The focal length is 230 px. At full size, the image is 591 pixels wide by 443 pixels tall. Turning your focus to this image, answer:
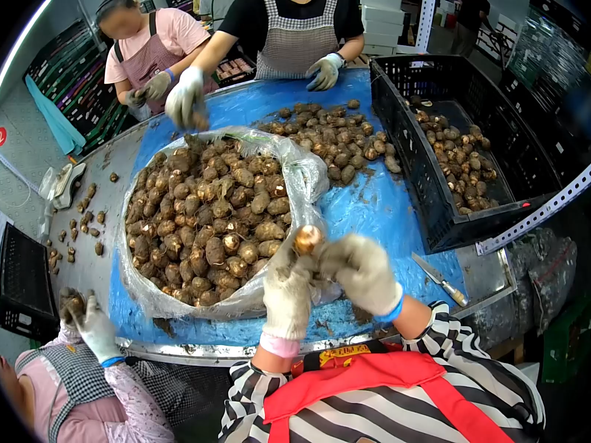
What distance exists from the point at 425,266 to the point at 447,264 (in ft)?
0.234

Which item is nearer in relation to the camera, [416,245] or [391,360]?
[391,360]

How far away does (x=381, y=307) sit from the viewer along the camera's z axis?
26.8 centimetres

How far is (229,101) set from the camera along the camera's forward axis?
885mm

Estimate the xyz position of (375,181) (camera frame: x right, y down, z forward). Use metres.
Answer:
(0.231, -0.117, 0.623)

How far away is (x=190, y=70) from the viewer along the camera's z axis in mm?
414

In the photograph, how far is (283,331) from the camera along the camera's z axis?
0.276 metres

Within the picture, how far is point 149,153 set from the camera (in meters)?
0.865

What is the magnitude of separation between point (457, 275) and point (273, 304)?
50.5 cm

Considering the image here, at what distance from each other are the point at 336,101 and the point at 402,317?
815 millimetres

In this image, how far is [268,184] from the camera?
46.4 centimetres

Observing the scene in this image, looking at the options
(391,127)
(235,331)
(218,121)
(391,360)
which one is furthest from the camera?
(218,121)

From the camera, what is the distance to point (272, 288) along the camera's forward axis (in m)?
0.294

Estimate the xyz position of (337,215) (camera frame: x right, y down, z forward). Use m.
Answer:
(0.112, -0.016, 0.598)

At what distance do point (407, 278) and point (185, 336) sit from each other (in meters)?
0.604

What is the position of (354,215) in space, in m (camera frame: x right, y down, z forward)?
(0.157, -0.016, 0.590)

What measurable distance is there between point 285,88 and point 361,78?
1.159ft

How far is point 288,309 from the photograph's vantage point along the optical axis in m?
0.279

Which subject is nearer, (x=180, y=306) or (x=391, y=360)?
(x=391, y=360)

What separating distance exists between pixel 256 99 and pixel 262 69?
0.486ft

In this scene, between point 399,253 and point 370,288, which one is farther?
point 399,253

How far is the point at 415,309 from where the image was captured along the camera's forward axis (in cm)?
27.4

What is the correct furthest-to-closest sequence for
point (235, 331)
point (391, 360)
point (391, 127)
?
1. point (391, 127)
2. point (235, 331)
3. point (391, 360)
